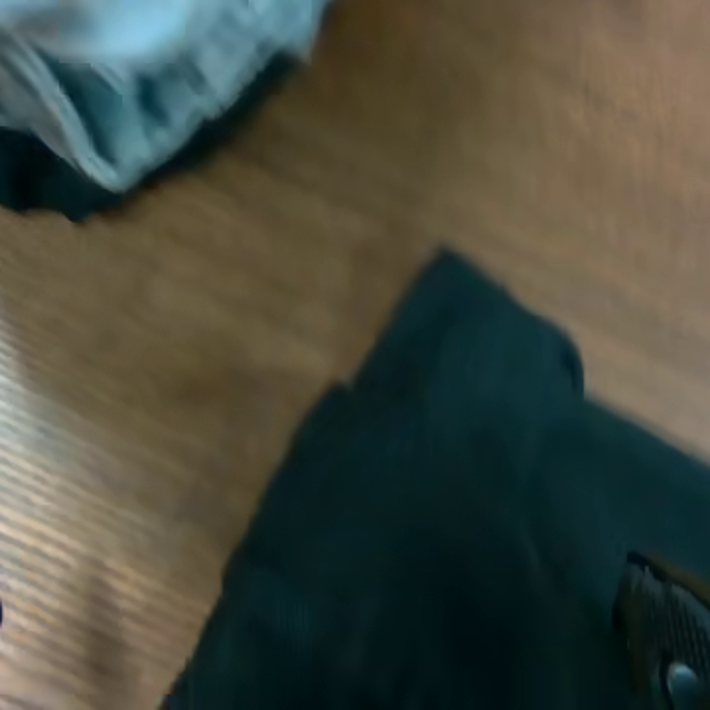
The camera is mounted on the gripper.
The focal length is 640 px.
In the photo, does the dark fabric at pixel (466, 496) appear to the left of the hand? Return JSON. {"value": false}
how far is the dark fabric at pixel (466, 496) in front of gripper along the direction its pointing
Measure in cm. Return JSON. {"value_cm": 6}
